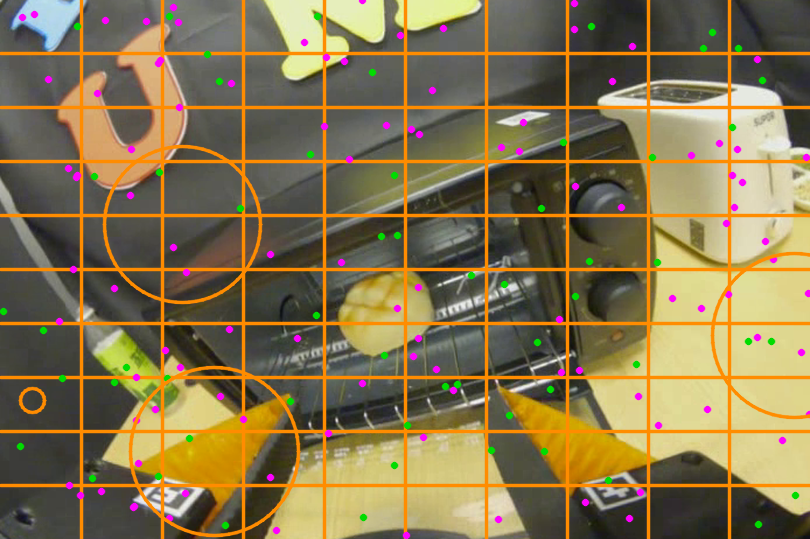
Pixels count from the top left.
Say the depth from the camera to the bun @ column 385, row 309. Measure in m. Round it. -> 0.25
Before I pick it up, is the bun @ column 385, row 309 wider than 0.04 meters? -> yes
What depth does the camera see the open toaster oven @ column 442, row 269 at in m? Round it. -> 0.41
